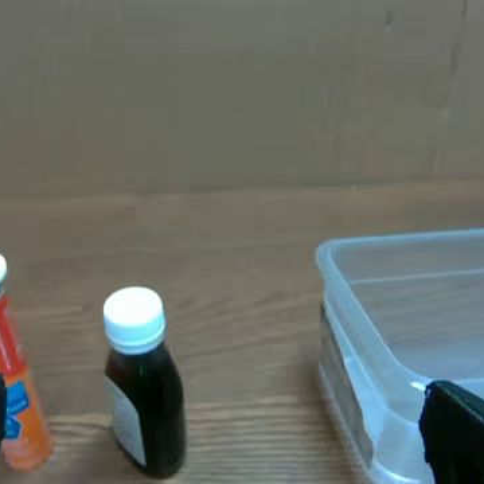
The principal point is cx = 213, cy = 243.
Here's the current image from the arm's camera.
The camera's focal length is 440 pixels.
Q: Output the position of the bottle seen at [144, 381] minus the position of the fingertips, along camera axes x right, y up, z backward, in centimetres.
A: -3.3, -3.6, -12.5
